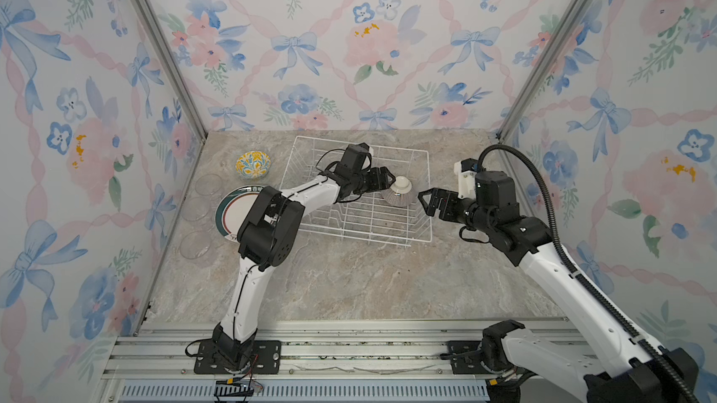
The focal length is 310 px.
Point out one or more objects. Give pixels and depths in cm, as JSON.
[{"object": "clear glass", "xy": [208, 185], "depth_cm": 106.3}, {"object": "clear glass", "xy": [356, 234], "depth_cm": 87.2}]
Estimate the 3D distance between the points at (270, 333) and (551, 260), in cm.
76.9
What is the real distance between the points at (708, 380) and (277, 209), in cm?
85.3
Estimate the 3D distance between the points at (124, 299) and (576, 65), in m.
1.383
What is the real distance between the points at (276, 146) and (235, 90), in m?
0.248
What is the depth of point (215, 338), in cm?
66.1
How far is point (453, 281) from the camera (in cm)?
87.5
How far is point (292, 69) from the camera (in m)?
1.046
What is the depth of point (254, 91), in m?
1.115
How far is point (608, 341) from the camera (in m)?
0.414
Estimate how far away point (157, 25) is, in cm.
90.2
